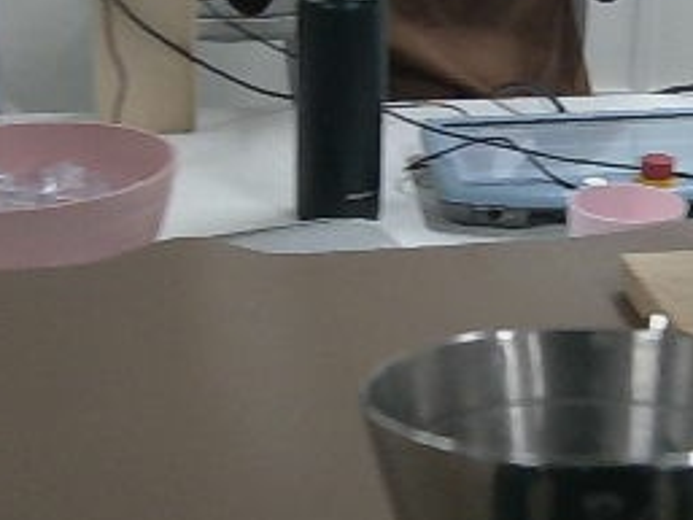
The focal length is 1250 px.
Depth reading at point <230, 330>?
22.9 inches
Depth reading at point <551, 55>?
65.9 inches
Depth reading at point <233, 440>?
19.3 inches
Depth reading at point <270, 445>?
19.1 inches
